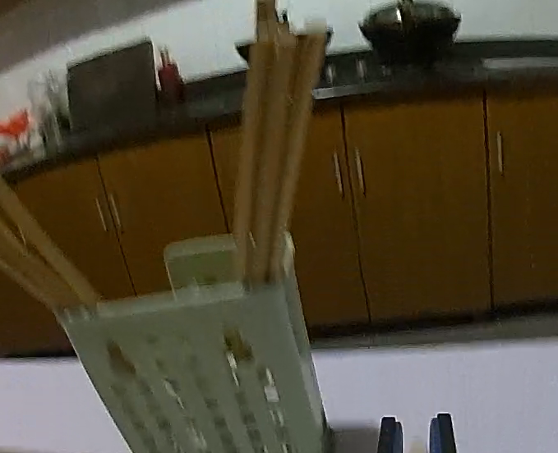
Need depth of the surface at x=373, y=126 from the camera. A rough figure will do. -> 1.3 metres
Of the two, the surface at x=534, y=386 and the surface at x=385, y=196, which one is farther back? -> The surface at x=385, y=196
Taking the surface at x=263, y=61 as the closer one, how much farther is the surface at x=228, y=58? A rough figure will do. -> 1.8 metres
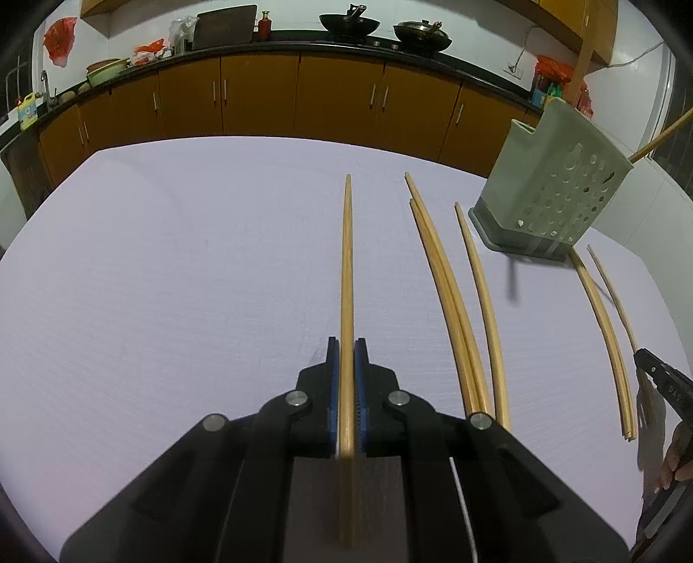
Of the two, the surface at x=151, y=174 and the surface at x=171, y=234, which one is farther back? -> The surface at x=151, y=174
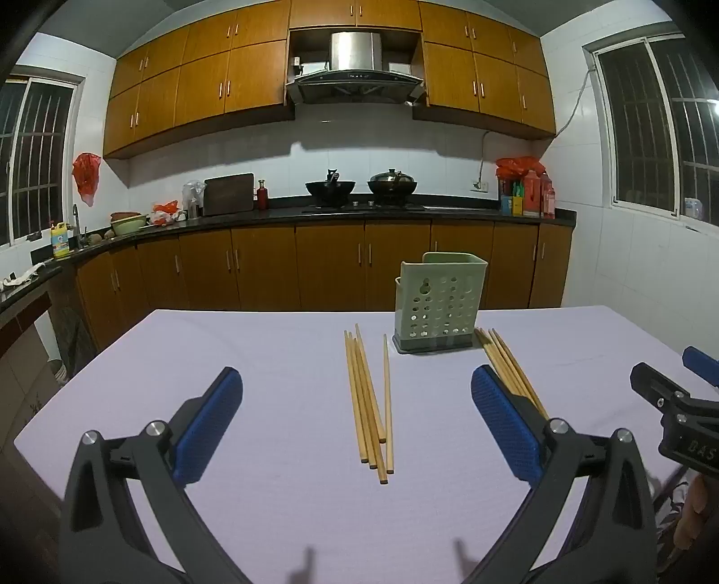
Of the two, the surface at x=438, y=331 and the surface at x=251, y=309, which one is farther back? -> The surface at x=251, y=309
